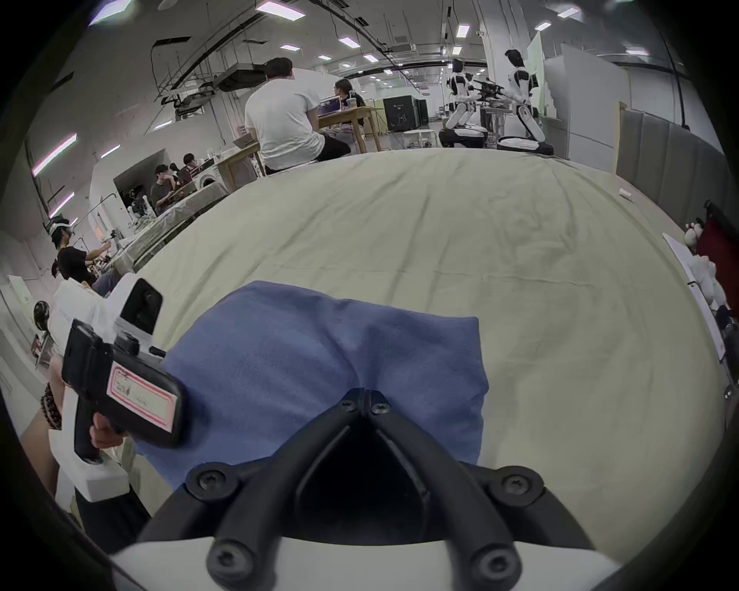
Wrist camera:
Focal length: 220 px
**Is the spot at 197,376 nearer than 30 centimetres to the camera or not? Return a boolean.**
true

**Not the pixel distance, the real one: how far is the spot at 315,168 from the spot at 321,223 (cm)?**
62.4

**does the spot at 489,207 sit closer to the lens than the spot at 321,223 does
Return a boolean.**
true

